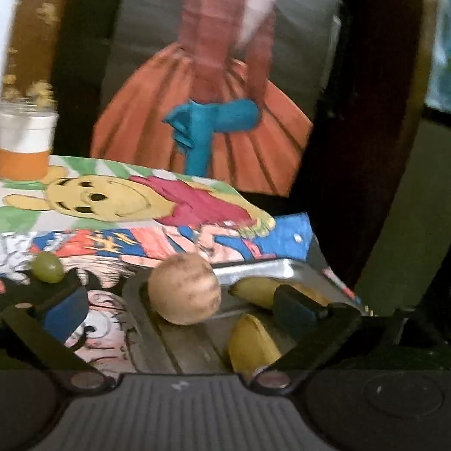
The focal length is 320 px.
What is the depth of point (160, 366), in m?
0.18
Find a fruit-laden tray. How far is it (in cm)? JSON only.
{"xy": [161, 348], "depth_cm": 19.5}
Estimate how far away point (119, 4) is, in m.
0.61
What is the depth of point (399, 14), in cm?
62.6
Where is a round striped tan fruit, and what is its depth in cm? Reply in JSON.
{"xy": [183, 284], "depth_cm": 20.0}
